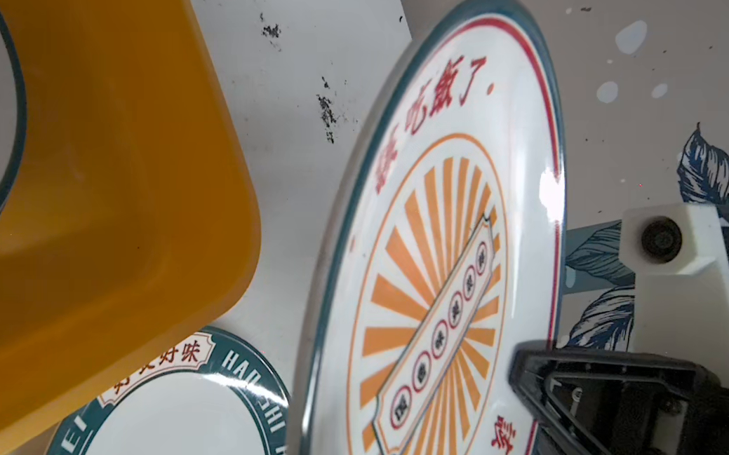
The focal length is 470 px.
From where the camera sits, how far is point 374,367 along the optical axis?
0.374ft

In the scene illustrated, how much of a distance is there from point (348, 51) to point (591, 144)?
35.3 cm

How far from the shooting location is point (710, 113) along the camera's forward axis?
0.633 meters

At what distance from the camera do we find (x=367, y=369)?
0.109m

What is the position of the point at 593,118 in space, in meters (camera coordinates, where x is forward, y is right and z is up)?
(0.688, 0.284, 0.130)

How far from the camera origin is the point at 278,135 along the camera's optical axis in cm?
39.9

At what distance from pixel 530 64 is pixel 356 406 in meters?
0.117

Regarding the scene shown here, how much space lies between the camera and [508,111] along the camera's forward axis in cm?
16.8

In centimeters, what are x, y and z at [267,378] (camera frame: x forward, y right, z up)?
(30.7, -6.6, -9.4)

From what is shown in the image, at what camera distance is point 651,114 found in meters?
0.659

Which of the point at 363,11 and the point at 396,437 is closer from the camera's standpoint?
the point at 396,437

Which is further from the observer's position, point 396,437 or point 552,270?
point 552,270

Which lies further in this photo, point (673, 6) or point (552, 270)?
point (673, 6)

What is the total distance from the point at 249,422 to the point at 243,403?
13 millimetres

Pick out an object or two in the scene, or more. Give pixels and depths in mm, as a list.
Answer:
- plate (437, 281): 143 mm

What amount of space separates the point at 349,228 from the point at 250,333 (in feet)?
0.868

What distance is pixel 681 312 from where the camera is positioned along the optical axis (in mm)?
252

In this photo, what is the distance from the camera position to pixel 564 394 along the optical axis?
0.223 metres
